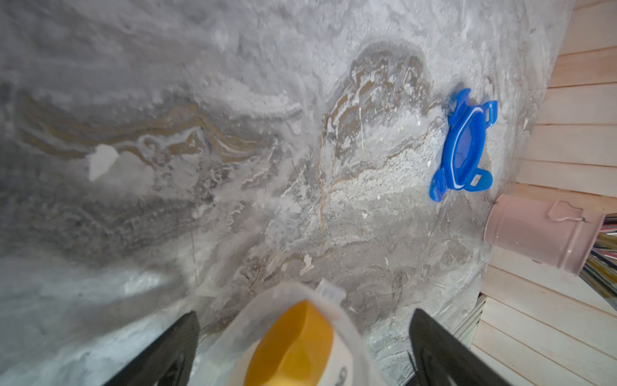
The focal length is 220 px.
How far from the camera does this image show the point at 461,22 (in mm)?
179

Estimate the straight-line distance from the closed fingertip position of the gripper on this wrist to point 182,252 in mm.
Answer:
62

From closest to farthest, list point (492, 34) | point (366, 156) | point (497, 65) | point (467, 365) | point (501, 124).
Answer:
point (467, 365), point (366, 156), point (492, 34), point (497, 65), point (501, 124)

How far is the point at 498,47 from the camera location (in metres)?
0.230

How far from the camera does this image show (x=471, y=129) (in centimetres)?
24.0

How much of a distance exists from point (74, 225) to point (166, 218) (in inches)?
1.09

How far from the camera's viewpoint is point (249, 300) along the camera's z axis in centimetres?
12.9

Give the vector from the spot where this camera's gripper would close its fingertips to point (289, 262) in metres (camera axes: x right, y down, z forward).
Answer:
(-0.009, -0.011, 0.043)

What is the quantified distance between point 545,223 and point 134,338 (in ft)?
1.597

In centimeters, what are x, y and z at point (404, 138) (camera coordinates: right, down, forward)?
(8.3, -4.5, 17.6)

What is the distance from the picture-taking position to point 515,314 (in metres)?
0.504

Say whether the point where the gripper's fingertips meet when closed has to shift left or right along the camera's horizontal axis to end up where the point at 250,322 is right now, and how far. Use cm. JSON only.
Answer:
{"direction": "left", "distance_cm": 3.2}

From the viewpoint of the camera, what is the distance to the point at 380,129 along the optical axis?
0.511 ft

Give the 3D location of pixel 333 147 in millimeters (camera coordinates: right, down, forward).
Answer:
(19, -29, 136)

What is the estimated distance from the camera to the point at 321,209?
143 mm

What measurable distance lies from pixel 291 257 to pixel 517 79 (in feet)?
1.221

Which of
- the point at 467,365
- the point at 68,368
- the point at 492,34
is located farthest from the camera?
the point at 492,34

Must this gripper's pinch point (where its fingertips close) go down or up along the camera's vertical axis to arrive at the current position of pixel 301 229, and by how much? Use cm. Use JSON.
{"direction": "up", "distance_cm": 3.1}

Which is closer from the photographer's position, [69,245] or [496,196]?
[69,245]

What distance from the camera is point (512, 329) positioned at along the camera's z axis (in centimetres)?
51.4

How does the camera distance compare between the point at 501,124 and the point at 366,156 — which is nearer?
the point at 366,156

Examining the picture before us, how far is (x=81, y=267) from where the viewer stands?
0.265ft

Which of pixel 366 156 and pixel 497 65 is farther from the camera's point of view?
pixel 497 65

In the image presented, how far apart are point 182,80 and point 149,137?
0.95 inches

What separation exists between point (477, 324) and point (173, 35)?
788 mm

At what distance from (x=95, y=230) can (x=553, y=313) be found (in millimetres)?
744

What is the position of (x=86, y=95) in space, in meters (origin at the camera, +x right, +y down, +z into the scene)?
(-0.070, -0.031, 0.070)
